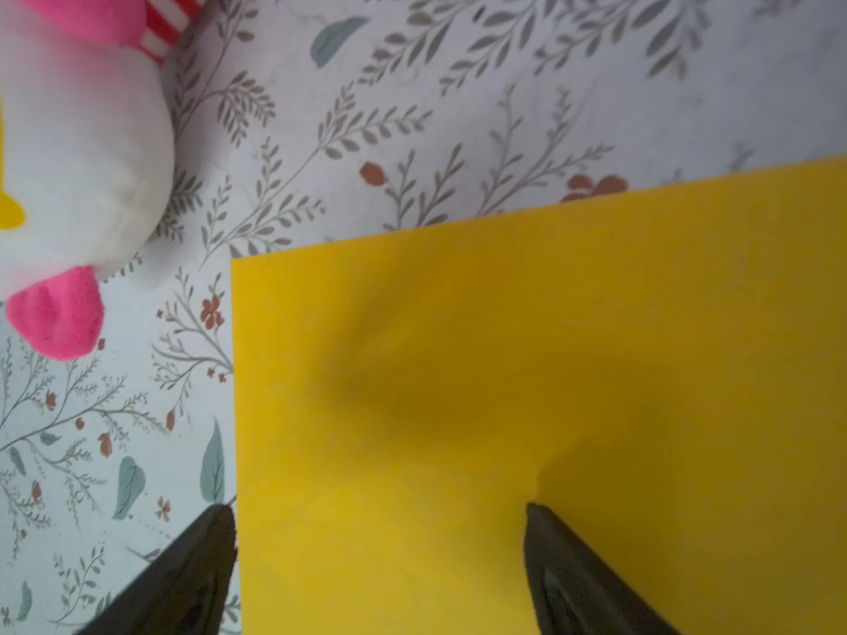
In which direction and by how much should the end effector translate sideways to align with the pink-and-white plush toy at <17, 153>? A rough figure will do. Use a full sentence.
Measured left/right from the fingertips, the pink-and-white plush toy at <17, 153> sits 10 cm left.
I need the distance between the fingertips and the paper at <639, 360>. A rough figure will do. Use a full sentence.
The distance separating the paper at <639, 360> from the fingertips is 8 cm.
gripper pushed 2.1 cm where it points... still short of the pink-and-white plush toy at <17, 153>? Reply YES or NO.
YES
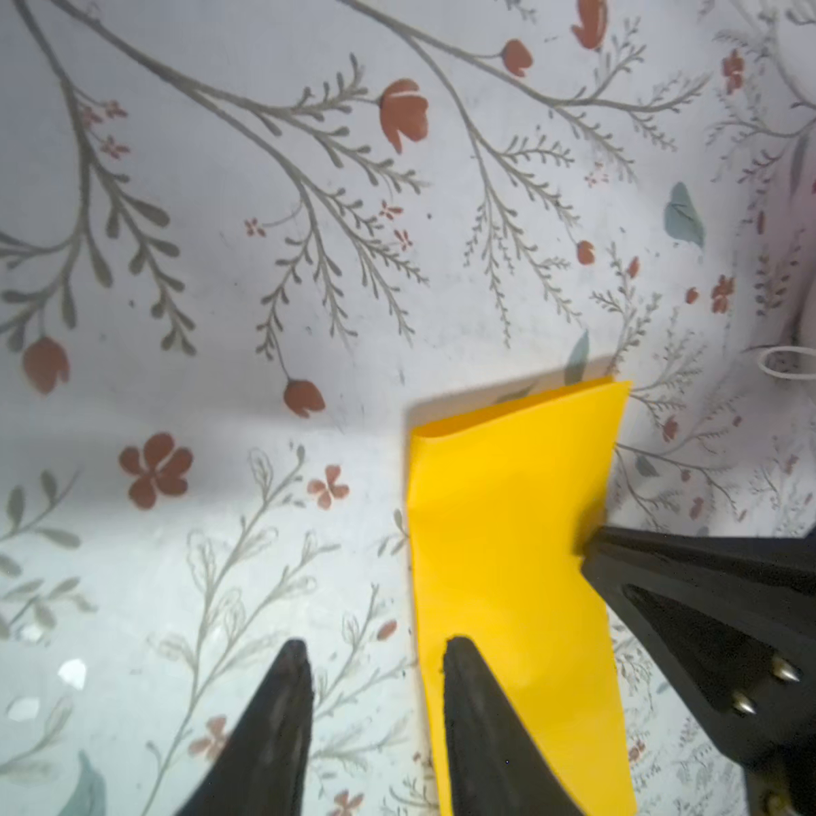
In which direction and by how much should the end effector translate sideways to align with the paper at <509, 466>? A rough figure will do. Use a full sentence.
Measured left/right from the fingertips, the paper at <509, 466> sits 5 cm right.
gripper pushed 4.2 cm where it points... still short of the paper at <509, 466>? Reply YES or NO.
YES
